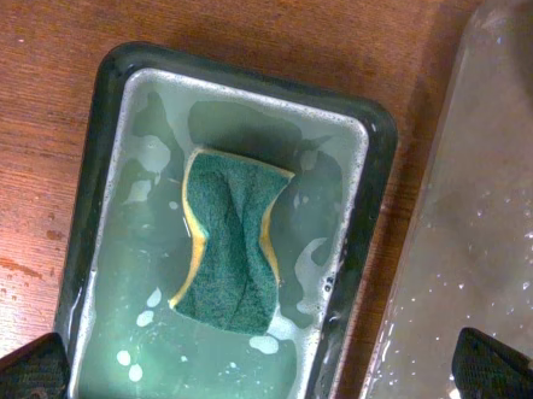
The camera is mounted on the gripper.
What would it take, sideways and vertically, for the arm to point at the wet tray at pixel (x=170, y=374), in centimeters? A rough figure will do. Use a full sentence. For the TCP to aim directly at the wet tray at pixel (x=170, y=374), the required in-plane correction is 7 cm to the left and 17 cm down.
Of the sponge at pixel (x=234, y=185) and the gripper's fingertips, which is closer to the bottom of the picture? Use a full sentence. The gripper's fingertips are nearer the bottom of the picture than the sponge at pixel (x=234, y=185).
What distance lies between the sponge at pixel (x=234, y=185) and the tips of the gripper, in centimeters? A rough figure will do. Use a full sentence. The gap from the gripper tips to the sponge at pixel (x=234, y=185) is around 17 cm.
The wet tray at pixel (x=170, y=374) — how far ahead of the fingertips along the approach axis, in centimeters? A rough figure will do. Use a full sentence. The wet tray at pixel (x=170, y=374) lies ahead of the gripper tips, along the gripper axis, by 14 cm.
